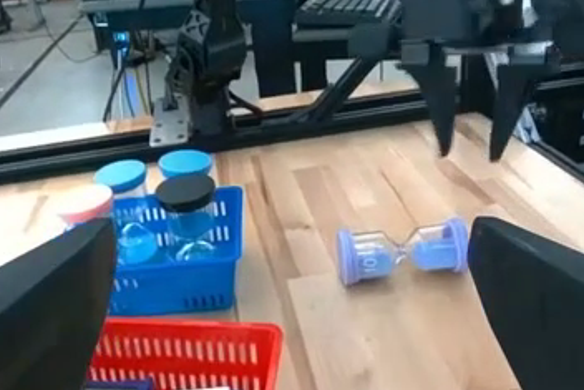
Would a gripper nudging the blue tray at (163,287) straight to the image's vertical midline push it left or right?
right
Which side, right or left, should the arm veer to deliberately nudge the cap at (121,175)?
left
